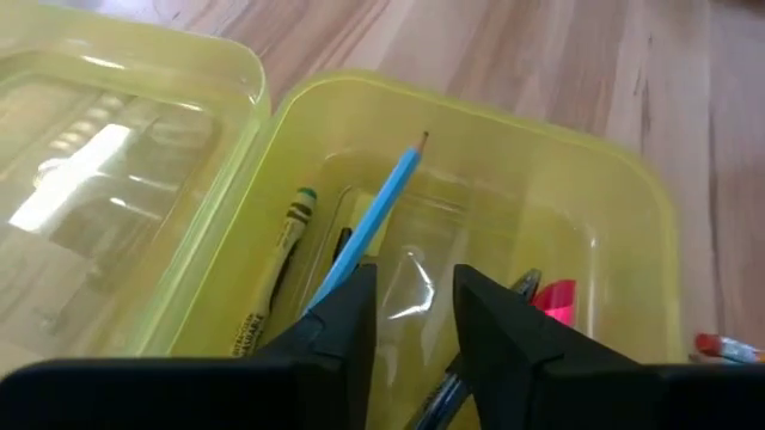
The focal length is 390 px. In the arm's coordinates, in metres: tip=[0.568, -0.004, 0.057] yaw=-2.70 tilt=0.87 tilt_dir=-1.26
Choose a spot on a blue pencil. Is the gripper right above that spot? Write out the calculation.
Blue pencil: pixel (381, 209)
Spot straight below the gripper: (397, 321)
Gap right in the picture ≈ -0.009 m
Gap up in the picture ≈ 0.036 m
Picture right, in the arm's axes = (cos(yaw), sin(yaw)) = (cos(-2.70), sin(-2.70)) = (-0.904, -0.427)
Picture up, in the arm's axes = (-sin(yaw), cos(yaw)) = (0.427, -0.904)
Move = gap right × picture right + gap up × picture up = -0.009 × (-0.904, -0.427) + 0.036 × (0.427, -0.904) = (0.024, -0.029) m
Target = tip + move = (0.568, -0.004) + (0.024, -0.029) = (0.592, -0.033) m
Length of the move = √(0.024² + (-0.029)²) = 0.038 m
Lined up (within 0.02 m)? 0.038 ≥ 0.02, so no
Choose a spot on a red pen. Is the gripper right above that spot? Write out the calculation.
Red pen: pixel (552, 296)
Spot straight below the gripper: (397, 321)
Gap right in the picture ≈ 0.055 m
Gap up in the picture ≈ 0.007 m
Picture right, in the arm's axes = (cos(yaw), sin(yaw)) = (cos(-2.70), sin(-2.70)) = (-0.904, -0.427)
Picture up, in the arm's axes = (-sin(yaw), cos(yaw)) = (0.427, -0.904)
Move = gap right × picture right + gap up × picture up = 0.055 × (-0.904, -0.427) + 0.007 × (0.427, -0.904) = (-0.047, -0.030) m
Target = tip + move = (0.568, -0.004) + (-0.047, -0.030) = (0.521, -0.034) m
Length of the move = √((-0.047)² + (-0.030)²) = 0.056 m
Lined up (within 0.02 m)? 0.056 ≥ 0.02, so no
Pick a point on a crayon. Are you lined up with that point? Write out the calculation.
Crayon: pixel (279, 258)
Spot straight below the gripper: (397, 321)
Gap right in the picture ≈ -0.046 m
Gap up in the picture ≈ 0.020 m
Picture right, in the arm's axes = (cos(yaw), sin(yaw)) = (cos(-2.70), sin(-2.70)) = (-0.904, -0.427)
Picture up, in the arm's axes = (-sin(yaw), cos(yaw)) = (0.427, -0.904)
Move = gap right × picture right + gap up × picture up = -0.046 × (-0.904, -0.427) + 0.020 × (0.427, -0.904) = (0.050, 0.002) m
Target = tip + move = (0.568, -0.004) + (0.050, 0.002) = (0.618, -0.002) m
Length of the move = √(0.050² + 0.002²) = 0.050 m
Lined up (within 0.02 m)? 0.050 ≥ 0.02, so no
